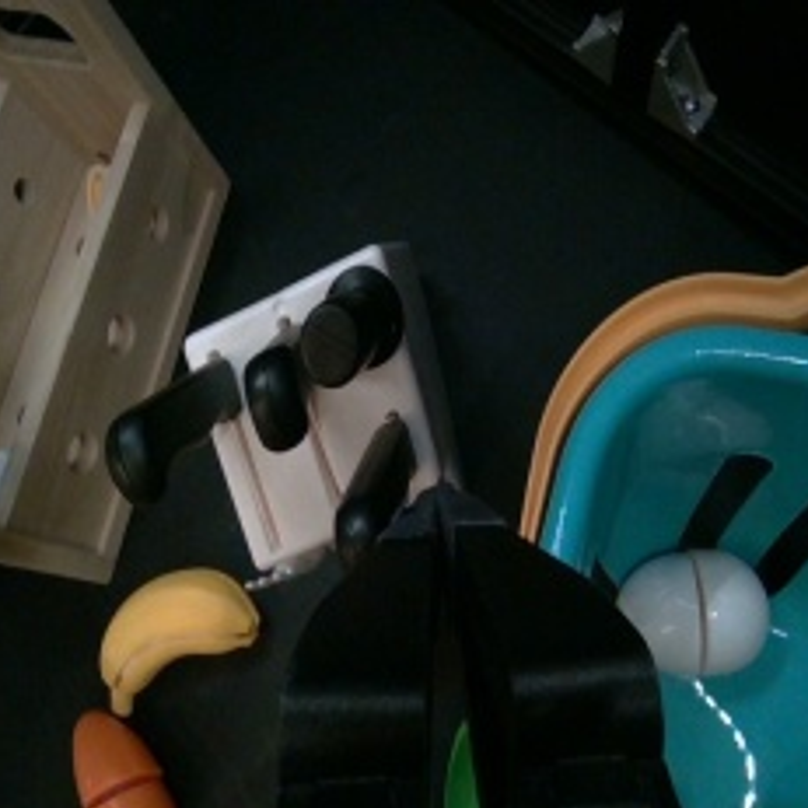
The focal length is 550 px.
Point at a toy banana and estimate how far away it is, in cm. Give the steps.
Position in the image: (180, 634)
Edges: (98, 671), (244, 587)
Size in the image = √((244 - 98)² + (671 - 587)²) = 168 px
Real size ≈ 8.6 cm
Depth = focal length · real size / size in the image = 550 · 8.6 / 168 = 28.2 cm
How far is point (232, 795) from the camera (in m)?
0.283
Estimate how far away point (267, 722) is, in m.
0.287
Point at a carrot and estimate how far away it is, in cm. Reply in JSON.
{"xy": [110, 799], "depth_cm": 26.3}
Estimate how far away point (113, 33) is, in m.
0.272
